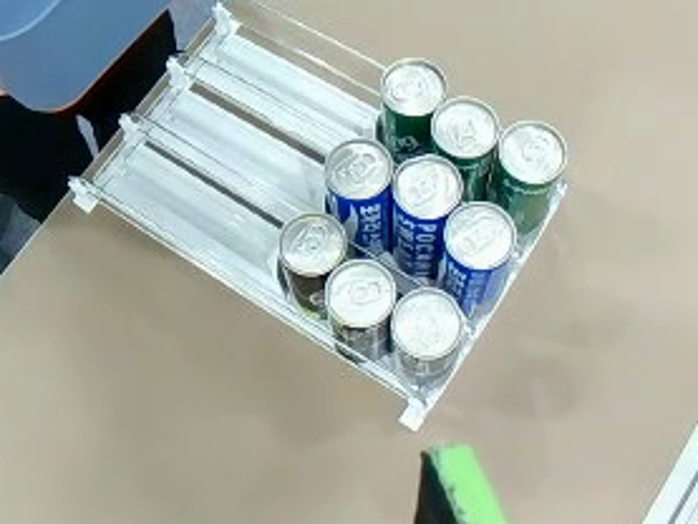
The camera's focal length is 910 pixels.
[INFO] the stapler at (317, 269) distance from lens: not in the image
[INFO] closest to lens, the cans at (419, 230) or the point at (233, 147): the cans at (419, 230)
